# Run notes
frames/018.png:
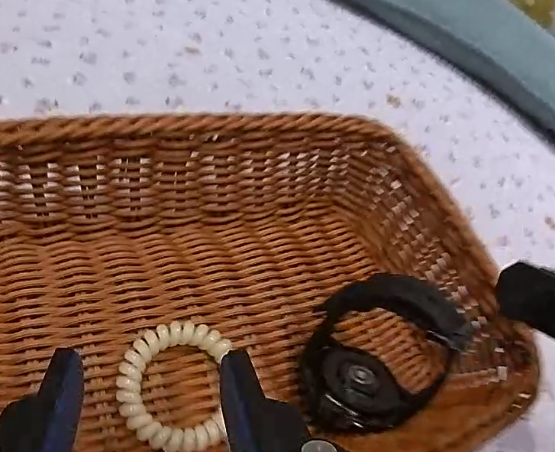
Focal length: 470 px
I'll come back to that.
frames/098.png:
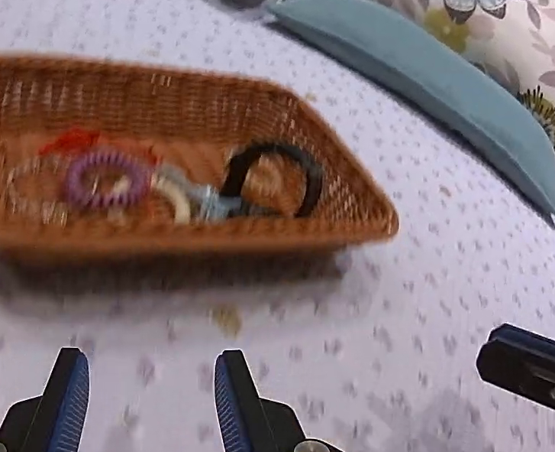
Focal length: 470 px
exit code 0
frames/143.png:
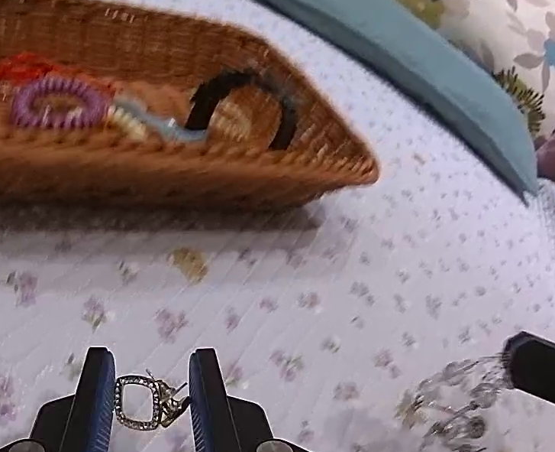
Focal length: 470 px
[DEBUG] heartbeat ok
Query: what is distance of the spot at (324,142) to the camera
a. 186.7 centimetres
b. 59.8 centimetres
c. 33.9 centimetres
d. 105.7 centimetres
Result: c
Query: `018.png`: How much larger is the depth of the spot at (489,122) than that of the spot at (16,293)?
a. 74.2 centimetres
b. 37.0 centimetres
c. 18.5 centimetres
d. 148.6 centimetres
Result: b
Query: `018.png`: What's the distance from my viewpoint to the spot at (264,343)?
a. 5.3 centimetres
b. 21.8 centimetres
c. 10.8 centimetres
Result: b
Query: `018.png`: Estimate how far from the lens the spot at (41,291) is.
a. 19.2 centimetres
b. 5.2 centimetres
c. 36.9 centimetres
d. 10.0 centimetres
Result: a
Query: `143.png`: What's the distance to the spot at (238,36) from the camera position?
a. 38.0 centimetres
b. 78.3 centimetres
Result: a
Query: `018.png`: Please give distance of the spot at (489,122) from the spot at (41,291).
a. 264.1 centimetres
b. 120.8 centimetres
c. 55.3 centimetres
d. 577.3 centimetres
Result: c
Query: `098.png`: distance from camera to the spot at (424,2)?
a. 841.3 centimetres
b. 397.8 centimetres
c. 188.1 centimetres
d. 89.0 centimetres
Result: d
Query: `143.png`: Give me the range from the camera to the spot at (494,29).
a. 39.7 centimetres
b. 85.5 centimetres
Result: b
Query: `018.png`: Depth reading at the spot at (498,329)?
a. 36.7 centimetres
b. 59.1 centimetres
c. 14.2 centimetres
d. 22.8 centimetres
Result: d
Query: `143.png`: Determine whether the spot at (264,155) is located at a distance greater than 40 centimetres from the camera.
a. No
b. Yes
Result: a
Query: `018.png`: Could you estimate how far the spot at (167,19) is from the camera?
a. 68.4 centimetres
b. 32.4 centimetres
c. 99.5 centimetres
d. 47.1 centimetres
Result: d
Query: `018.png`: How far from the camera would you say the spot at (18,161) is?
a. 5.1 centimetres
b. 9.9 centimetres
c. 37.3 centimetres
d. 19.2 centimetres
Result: d
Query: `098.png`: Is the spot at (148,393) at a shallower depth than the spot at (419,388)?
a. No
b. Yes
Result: b
